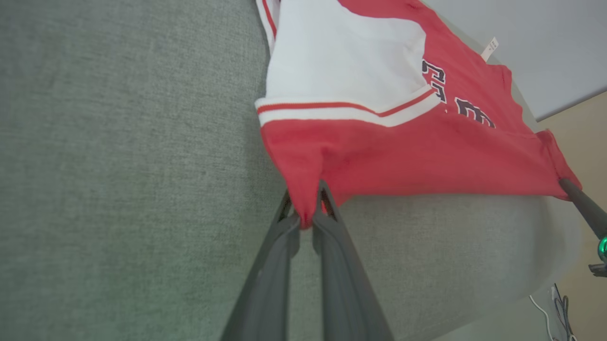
Prompt: What's the depth of pixel (63, 128) in this frame? Use cm. Leave out the unit.
Response: 8.9

Prompt: How far does pixel (56, 228) lie from the point of view of this shot? Use cm. Leave out the unit.
Response: 8.2

Prompt: Tell me how far it is between pixel (151, 190) and pixel (56, 228). Use cm. Leave out the unit.
Response: 3.5

Prompt: From this vantage point, how far off is pixel (554, 108)? Use cm. Leave out the unit.
Response: 100.9

Prompt: Distance of pixel (460, 141) from the lens? Use cm. Leave out the unit.
Response: 21.9

Prompt: Say the depth of pixel (301, 85). Use cm. Leave out the unit.
Response: 14.5

